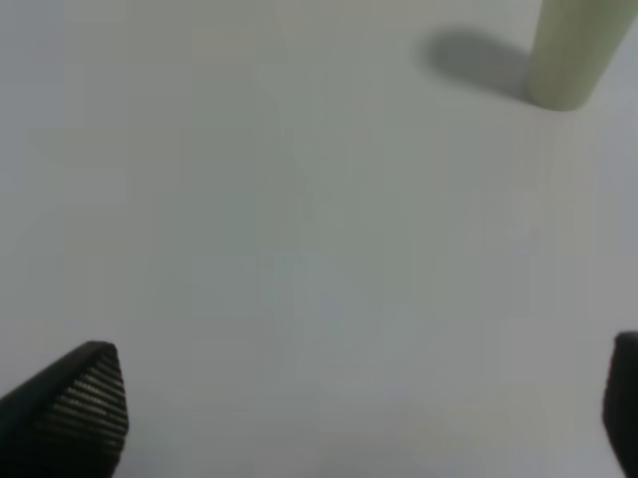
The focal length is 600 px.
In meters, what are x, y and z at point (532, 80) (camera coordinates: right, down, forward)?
(0.144, -0.113, 0.423)

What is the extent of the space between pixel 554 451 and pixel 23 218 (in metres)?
0.305

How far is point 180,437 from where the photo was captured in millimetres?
271

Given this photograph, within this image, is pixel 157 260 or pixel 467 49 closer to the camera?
pixel 157 260

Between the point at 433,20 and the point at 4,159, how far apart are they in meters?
0.333

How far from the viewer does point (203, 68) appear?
0.446m

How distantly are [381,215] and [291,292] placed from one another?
0.076 m

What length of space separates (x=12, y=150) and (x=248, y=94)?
15.7 centimetres

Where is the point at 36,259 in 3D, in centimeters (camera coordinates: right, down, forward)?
(-15.6, 0.9, 33.1)

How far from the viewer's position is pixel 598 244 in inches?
13.74

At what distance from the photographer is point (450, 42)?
47.3cm

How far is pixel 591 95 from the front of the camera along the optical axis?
1.426 ft

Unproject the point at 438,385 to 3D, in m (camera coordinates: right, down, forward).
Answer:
(0.054, 0.068, 0.290)

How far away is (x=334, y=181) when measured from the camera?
1.230ft

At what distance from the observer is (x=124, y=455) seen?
26.5cm

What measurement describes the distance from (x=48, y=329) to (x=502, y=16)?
16.15 inches

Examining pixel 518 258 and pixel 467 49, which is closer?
pixel 518 258

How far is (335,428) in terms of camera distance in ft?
0.903

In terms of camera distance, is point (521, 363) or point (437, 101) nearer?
point (521, 363)

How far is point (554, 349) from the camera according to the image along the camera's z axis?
30.5cm

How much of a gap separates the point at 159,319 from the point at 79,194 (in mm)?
106
